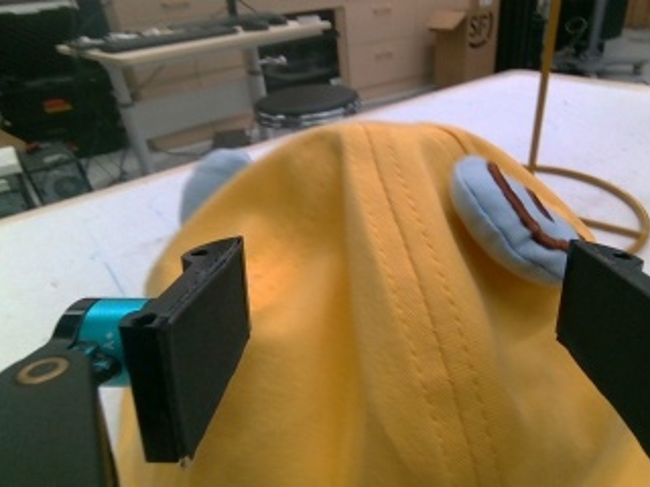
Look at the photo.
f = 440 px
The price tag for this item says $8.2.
Q1. Report the depth value at the spot at pixel 120,57. Use a full sentence.
A1. The z-distance from the camera to the spot at pixel 120,57 is 1.31 meters.

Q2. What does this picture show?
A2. It shows a close-up of a yellow cloth item with light blue padded parts between a robot gripper's black fingers, on a white table in a cluttered room.

Q3. please estimate depth for the point near 388,335
Use a full sentence.
A3. Relative to the camera, the point near 388,335 sits at a depth of 0.10 meters.

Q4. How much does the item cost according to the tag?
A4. It costs $8.2.

Q5. How far away from the viewer does the spot at pixel 374,201 sit? Use a full sentence.
A5. The spot at pixel 374,201 is at a depth of 0.11 meters.

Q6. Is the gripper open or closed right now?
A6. The gripper is open.

Q7. Could you tell me how far apart the spot at pixel 588,41 and the spot at pixel 100,100 really are? Use a full sentence.
A7. Between the spot at pixel 588,41 and the spot at pixel 100,100, the distance is 3.39 meters.

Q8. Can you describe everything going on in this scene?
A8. A yellow fabric item with a stitched seam sits between two black gripper fingers on a white tabletop, with light blue padded pieces showing at its sides. A thin gold-colored metal stand is on the table to the right. Behind it are a desk, a round black stool, drawers and a cardboard box.

